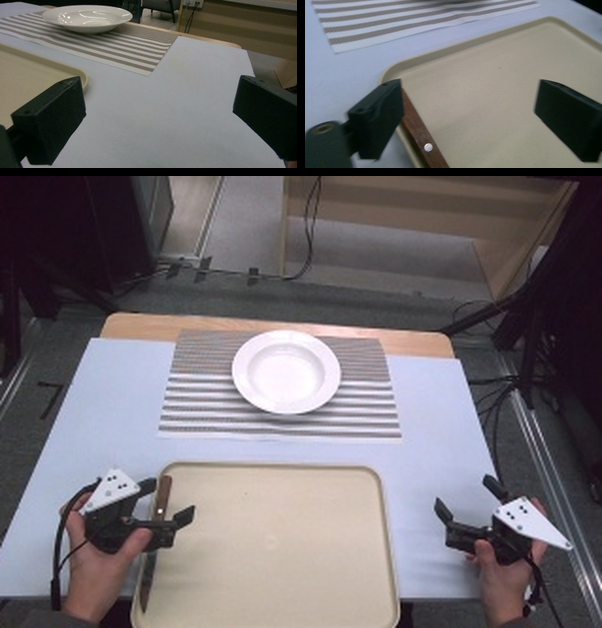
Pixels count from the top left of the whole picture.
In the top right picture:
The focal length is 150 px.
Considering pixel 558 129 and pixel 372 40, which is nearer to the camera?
pixel 558 129

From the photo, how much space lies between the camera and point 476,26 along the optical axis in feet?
0.858

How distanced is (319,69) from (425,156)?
137 millimetres

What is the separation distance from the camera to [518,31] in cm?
27.0

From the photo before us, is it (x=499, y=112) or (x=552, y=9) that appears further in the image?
(x=552, y=9)

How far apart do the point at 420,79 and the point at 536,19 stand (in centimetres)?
26.6

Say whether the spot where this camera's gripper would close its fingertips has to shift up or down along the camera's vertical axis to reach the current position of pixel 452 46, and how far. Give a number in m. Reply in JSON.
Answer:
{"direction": "up", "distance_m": 0.049}

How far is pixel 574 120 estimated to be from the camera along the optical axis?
69 mm

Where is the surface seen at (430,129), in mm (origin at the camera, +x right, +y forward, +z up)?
(-20, 135, -41)

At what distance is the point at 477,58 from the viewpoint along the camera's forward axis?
0.204m

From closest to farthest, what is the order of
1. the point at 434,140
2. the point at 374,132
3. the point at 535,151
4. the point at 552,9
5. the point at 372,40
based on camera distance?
the point at 374,132
the point at 434,140
the point at 535,151
the point at 372,40
the point at 552,9

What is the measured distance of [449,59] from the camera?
0.190 m

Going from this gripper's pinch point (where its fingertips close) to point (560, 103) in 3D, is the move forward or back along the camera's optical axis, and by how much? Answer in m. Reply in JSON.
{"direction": "back", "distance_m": 0.034}

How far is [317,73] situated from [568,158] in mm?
258

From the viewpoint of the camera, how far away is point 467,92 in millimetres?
167

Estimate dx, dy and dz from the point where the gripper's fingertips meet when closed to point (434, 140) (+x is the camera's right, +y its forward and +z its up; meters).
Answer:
(-0.025, 0.007, -0.043)

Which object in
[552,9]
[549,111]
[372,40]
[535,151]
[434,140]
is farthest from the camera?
[552,9]

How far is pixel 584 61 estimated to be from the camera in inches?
10.26

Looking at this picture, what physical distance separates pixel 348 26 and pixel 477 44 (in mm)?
173

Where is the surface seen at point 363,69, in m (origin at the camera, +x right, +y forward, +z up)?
(-0.096, 0.160, 0.016)

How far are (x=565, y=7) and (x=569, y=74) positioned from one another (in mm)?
298

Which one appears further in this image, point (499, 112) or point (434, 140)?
point (499, 112)

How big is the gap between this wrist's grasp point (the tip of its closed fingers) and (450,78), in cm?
6.3

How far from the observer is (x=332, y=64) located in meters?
0.157

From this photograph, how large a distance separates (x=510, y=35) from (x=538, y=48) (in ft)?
0.169

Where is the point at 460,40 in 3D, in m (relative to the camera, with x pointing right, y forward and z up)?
(0.011, 0.228, 0.066)

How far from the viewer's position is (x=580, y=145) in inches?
2.61
